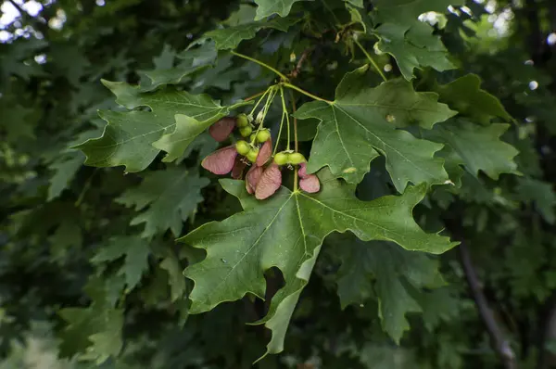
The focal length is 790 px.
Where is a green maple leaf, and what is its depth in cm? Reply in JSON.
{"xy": [293, 242], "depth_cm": 32.8}
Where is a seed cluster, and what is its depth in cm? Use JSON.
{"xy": [255, 158], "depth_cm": 34.5}
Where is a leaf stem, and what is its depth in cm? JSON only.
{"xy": [295, 137], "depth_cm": 35.9}
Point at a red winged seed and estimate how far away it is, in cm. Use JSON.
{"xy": [269, 183], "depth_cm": 33.8}
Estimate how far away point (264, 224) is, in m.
0.335
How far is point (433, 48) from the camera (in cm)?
38.0
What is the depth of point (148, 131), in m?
0.355
